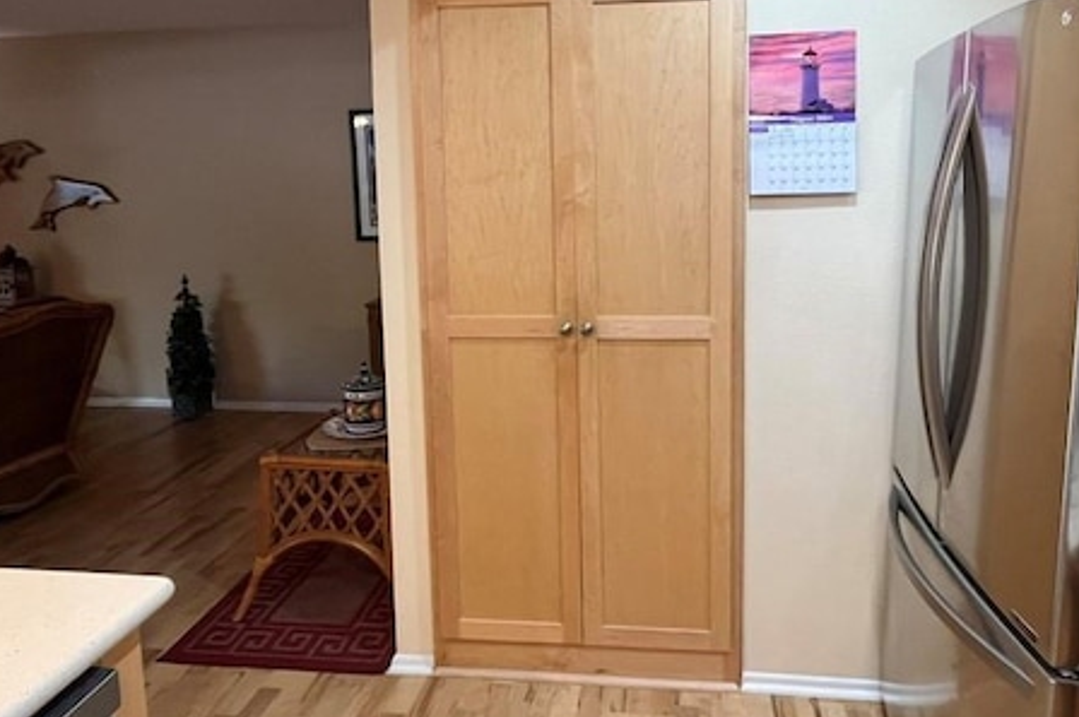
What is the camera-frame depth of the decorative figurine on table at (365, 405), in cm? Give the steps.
Opposite edges: (361, 364), (363, 436)
Physical span across the view ≈ 25.7 cm
Span in pixels = √((363 − 361)² + (436 − 364)²) = 72 px
Focal length ≈ 800 px
Distance from the camera = focal length × physical span / span in pixels = 800 × 25.7 / 72 = 285.6 cm
